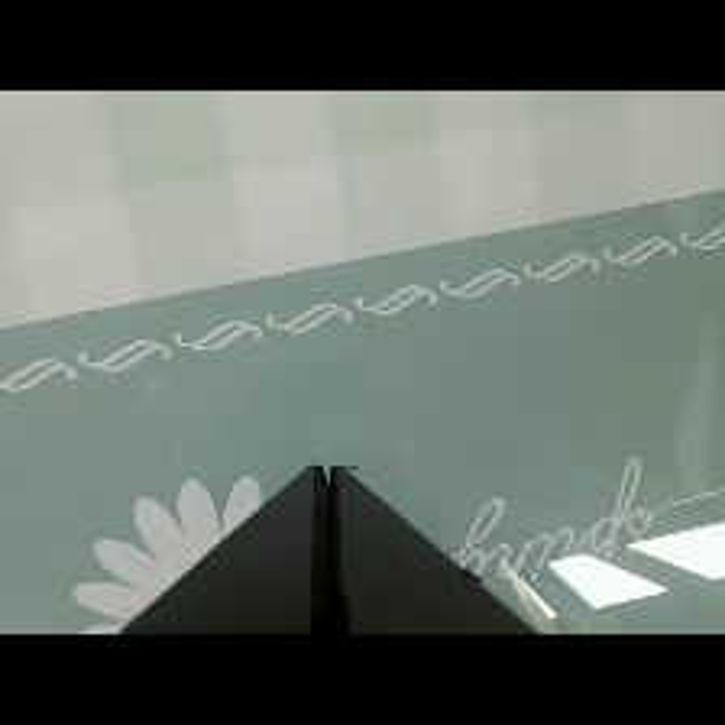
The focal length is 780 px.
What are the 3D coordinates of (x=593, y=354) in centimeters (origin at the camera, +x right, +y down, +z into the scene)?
(10.7, -0.9, 32.5)

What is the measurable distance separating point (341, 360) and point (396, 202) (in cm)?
6.4

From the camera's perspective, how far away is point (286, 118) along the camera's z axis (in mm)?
281

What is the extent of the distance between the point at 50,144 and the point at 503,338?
0.184 metres

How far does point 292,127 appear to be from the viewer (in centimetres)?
28.2

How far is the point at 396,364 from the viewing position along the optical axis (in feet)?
1.010

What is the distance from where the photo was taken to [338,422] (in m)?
0.308

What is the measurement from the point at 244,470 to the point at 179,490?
2.6 centimetres

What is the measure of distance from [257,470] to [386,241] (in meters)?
0.102

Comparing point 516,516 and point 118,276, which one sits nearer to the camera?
point 118,276

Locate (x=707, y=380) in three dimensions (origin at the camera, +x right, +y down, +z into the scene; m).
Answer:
(0.161, 0.002, 0.339)

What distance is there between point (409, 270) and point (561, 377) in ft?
0.265

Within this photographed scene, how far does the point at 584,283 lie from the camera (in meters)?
0.318

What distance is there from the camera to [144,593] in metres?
0.306

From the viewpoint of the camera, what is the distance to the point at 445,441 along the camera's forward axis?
12.55 inches

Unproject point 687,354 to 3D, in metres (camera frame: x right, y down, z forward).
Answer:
(0.150, -0.009, 0.334)

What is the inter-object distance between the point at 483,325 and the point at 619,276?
0.202ft

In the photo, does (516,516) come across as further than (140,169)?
Yes

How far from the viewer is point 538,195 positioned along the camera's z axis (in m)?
0.306

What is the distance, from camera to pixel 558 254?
1.026 ft
